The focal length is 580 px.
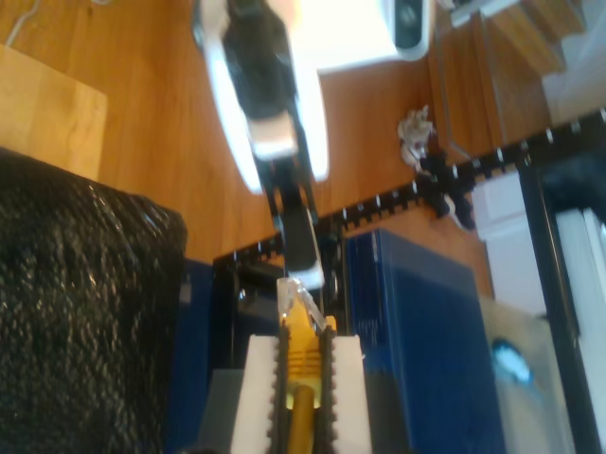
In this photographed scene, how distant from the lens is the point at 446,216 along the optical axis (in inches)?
132.08

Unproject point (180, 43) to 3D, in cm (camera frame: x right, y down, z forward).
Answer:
(-49.2, -69.1, 220.5)

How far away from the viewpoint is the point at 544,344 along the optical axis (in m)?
0.948

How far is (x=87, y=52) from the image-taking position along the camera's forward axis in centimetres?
186.6

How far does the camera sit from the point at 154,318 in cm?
61.6

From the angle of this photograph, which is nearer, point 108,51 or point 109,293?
point 109,293

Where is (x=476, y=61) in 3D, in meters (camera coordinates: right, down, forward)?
(1.120, -1.095, 3.901)

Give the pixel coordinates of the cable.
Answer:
(301, 355)

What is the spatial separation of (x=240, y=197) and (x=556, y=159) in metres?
1.783

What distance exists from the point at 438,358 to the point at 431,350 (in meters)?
0.014

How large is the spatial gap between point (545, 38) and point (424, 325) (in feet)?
14.400

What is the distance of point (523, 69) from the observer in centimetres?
430.7

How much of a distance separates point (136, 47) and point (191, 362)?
5.329 feet

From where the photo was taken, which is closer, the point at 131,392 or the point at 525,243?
the point at 131,392

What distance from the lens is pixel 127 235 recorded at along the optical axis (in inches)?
23.99

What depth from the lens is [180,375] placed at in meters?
0.669

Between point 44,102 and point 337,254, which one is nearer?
point 337,254

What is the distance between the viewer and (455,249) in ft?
10.858
